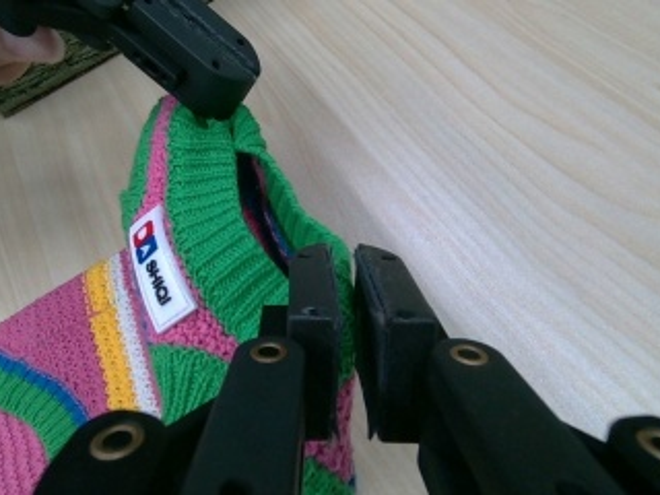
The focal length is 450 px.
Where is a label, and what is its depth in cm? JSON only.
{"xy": [168, 298], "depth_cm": 12.7}
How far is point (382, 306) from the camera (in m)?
0.07
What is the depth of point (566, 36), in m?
0.24
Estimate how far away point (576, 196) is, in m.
0.20
